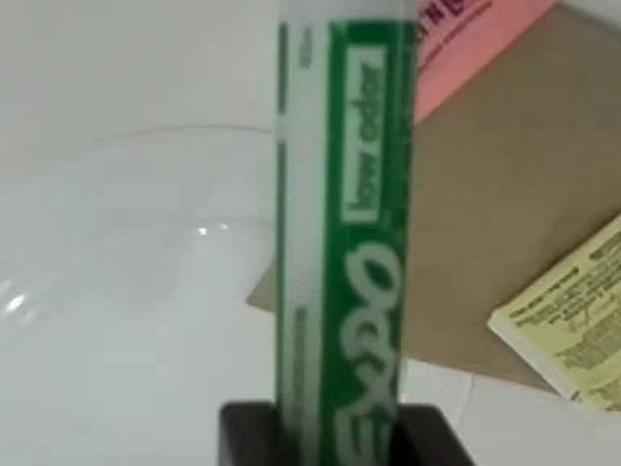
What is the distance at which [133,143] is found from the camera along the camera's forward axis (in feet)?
1.02

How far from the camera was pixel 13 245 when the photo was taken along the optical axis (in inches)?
12.55

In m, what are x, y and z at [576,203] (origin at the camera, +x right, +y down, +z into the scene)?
(0.074, -0.008, 0.358)

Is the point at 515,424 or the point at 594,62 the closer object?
the point at 594,62

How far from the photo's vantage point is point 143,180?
31.9cm

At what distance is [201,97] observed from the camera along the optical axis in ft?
1.02

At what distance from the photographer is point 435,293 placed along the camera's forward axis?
36.2cm

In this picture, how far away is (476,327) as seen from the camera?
37.2cm

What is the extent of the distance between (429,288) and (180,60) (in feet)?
0.35

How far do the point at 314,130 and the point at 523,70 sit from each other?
0.631 feet

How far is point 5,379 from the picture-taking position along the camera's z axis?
1.122 feet

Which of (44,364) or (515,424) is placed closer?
(44,364)

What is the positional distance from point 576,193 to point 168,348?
12.4 centimetres

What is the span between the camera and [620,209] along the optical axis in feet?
1.19

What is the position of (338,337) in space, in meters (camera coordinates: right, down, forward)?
(0.003, 0.013, 0.151)

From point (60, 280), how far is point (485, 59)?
0.418 ft

